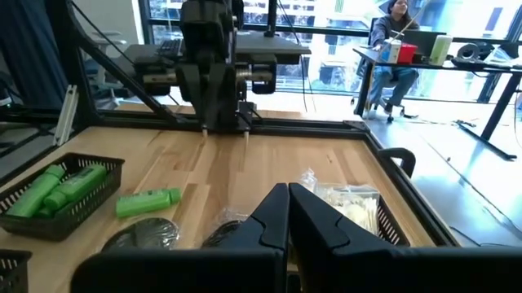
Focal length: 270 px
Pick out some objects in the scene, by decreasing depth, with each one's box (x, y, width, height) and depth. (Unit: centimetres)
1. clear plastic bag: [484, 46, 38, 20]; 230.0 cm
2. black desk: [354, 48, 168, 112]; 227.0 cm
3. black keyboard: [451, 57, 36, 14]; 215.4 cm
4. black laptop: [401, 30, 45, 27]; 213.0 cm
5. red box: [397, 43, 21, 21]; 207.1 cm
6. green bottle: [116, 189, 65, 29]; 41.9 cm
7. clear plastic bag: [201, 208, 48, 40]; 41.7 cm
8. green bottle: [43, 164, 64, 48]; 40.1 cm
9. clear plastic bag: [102, 218, 77, 33]; 37.9 cm
10. green bottle: [34, 207, 19, 12]; 37.6 cm
11. clear plastic bag: [301, 169, 79, 66]; 37.3 cm
12. green bottle: [7, 165, 58, 52]; 37.0 cm
13. black plastic basket: [378, 197, 32, 50]; 36.4 cm
14. black plastic basket: [0, 153, 125, 88]; 35.5 cm

